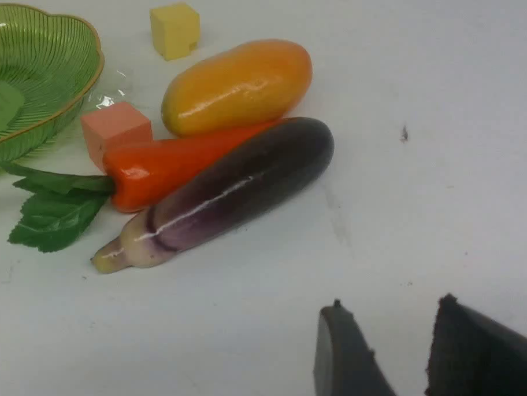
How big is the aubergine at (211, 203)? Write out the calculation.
True span ≈ 16.4 cm
Opposite edges: (101, 273), (329, 130)
Span in the image = √((329 - 101)² + (273 - 130)²) = 269 px
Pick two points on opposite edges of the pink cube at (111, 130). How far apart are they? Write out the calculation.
True span ≈ 4.4 cm
Opposite edges: (87, 147), (140, 112)
Span in the image = √((140 - 87)² + (147 - 112)²) = 64 px
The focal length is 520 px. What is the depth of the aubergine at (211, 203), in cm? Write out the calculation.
Distance = focal length × true span / span in the image = 520 × 16.4 / 269 = 31.7 cm
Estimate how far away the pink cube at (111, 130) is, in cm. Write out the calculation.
Distance = focal length × true span / span in the image = 520 × 4.4 / 64 = 35.8 cm
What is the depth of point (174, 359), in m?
0.250
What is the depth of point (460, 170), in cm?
34.0
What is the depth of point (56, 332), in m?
0.266
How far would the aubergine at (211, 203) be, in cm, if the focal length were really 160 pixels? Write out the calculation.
Distance = focal length × true span / span in the image = 160 × 16.4 / 269 = 9.8 cm
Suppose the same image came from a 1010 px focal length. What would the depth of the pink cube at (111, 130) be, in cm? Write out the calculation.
Distance = focal length × true span / span in the image = 1010 × 4.4 / 64 = 69.4 cm
